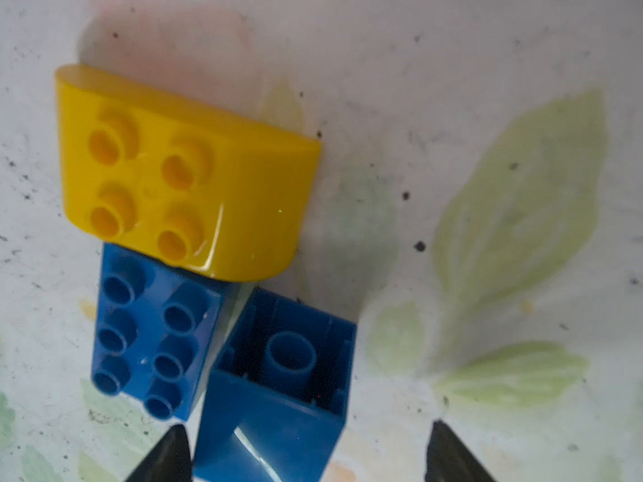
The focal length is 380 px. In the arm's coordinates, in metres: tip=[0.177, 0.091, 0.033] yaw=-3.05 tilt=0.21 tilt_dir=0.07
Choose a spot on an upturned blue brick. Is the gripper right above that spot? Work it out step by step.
Upturned blue brick: at (276, 397)
Going straight down, the gripper lands at: (311, 437)
Error right in the image ≈ -0.007 m
Error up in the image ≈ 0.018 m
Image right, in the arm's axes = (cos(yaw), sin(yaw)) = (cos(-3.05), sin(-3.05)) = (-0.996, -0.091)
Image up, in the arm's axes = (-sin(yaw), cos(yaw)) = (0.091, -0.996)
Move = error right × image right + error up × image up = -0.007 × (-0.996, -0.091) + 0.018 × (0.091, -0.996) = (0.009, -0.017) m
Target = tip + move = (0.177, 0.091) + (0.009, -0.017) = (0.186, 0.074) m
Distance to move = √(0.009² + (-0.017)²) = 0.019 m
Lined up (within 0.02 m)? 0.019 < 0.02, so yes
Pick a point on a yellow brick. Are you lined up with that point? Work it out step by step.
Yellow brick: at (188, 170)
Going straight down, the gripper lands at: (311, 437)
Error right in the image ≈ -0.027 m
Error up in the image ≈ 0.062 m
Image right, in the arm's axes = (cos(yaw), sin(yaw)) = (cos(-3.05), sin(-3.05)) = (-0.996, -0.091)
Image up, in the arm's axes = (-sin(yaw), cos(yaw)) = (0.091, -0.996)
Move = error right × image right + error up × image up = -0.027 × (-0.996, -0.091) + 0.062 × (0.091, -0.996) = (0.033, -0.059) m
Target = tip + move = (0.177, 0.091) + (0.033, -0.059) = (0.210, 0.032) m
Distance to move = √(0.033² + (-0.059)²) = 0.068 m
Lined up (within 0.02 m)? 0.068 ≥ 0.02, so no
